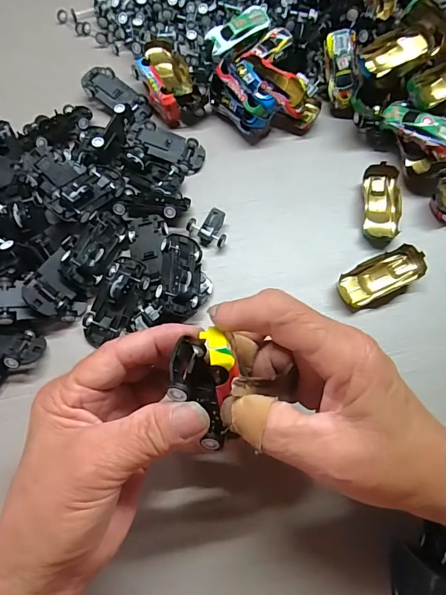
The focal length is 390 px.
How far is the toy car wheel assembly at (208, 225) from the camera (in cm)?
30.9
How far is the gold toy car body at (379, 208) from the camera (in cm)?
32.0
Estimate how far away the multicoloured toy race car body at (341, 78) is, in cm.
35.1
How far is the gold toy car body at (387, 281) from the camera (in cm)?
29.4
